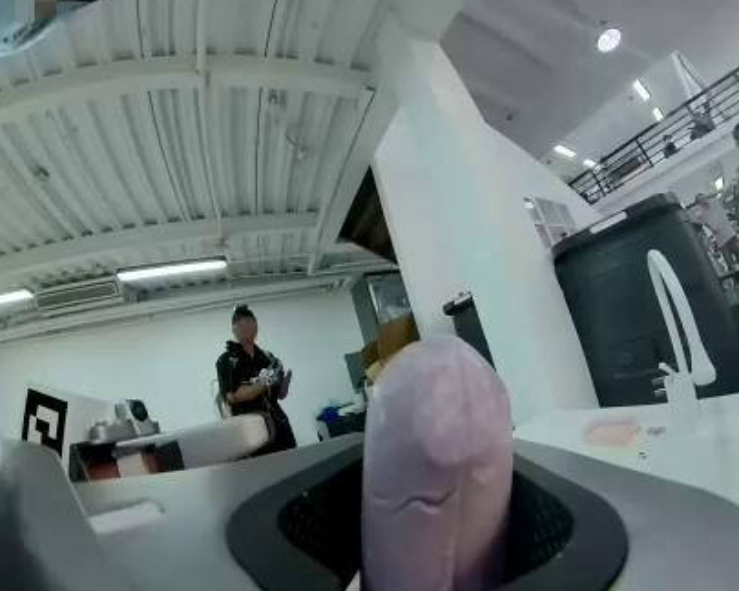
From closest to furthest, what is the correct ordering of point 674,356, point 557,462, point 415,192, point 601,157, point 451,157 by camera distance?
point 557,462
point 674,356
point 451,157
point 415,192
point 601,157

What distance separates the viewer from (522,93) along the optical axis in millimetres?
3667

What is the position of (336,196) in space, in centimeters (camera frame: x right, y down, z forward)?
(-33.7, -95.5, 263.0)

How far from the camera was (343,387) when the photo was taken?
407.1 cm

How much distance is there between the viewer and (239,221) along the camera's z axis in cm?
297.2

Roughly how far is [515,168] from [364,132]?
5.391 feet

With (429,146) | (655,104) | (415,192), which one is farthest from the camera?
(655,104)

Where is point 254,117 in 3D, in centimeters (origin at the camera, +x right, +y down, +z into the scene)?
(-90.0, -129.4, 184.8)

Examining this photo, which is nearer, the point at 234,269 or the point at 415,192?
the point at 415,192

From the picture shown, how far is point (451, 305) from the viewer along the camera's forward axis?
1.474 meters

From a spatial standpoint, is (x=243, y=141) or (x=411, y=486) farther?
(x=243, y=141)

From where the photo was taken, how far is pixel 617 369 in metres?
0.676

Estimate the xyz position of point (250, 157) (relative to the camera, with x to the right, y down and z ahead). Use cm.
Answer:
(-105.1, -116.1, 223.3)

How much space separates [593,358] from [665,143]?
5578 millimetres

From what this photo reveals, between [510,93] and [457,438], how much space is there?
547.3cm

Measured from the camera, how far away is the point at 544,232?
210.3 cm

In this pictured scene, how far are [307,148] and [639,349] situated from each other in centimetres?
259.9

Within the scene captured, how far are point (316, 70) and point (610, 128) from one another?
5.941m

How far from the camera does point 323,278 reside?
177.74 inches

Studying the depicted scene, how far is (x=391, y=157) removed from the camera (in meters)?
2.048

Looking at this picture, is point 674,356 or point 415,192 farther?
point 415,192

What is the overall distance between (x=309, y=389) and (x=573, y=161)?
6729 mm

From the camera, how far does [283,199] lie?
290.1 cm
